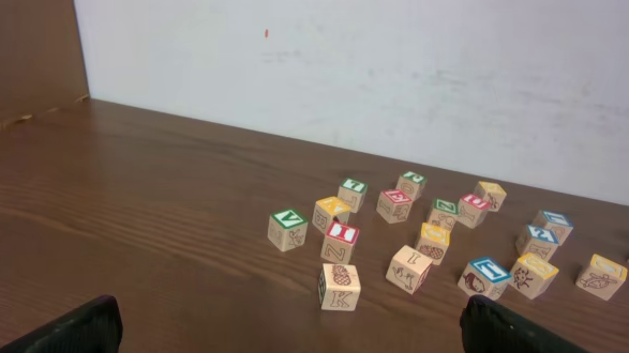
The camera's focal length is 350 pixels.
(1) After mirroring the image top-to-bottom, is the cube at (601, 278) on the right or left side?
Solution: right
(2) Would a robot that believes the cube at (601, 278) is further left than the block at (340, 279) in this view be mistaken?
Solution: yes
